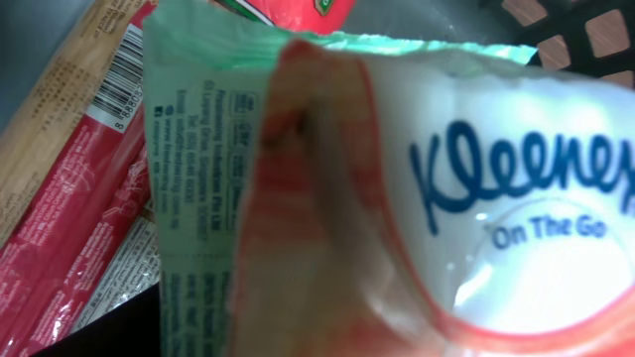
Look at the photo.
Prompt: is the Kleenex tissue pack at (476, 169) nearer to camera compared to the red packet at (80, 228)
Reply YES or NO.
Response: YES.

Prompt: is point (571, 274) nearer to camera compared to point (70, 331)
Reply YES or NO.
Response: YES.

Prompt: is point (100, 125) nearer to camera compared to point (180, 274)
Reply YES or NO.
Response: NO.

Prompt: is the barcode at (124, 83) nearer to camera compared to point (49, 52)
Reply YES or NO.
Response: YES.

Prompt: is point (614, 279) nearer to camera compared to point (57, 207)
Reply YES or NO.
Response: YES.

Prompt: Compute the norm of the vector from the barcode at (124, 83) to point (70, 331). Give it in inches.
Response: Around 3.3 inches.

